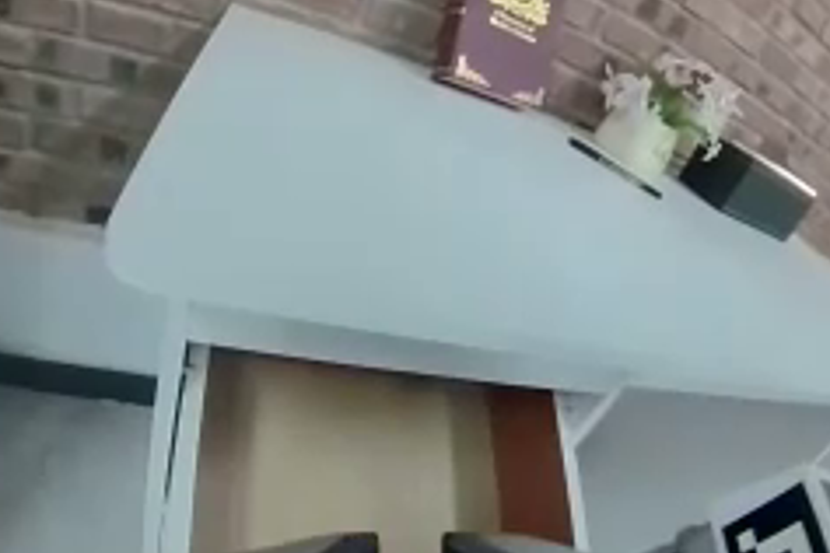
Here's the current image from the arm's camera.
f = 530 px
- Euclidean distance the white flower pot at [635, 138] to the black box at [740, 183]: 0.19 m
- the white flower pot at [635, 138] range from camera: 0.71 m
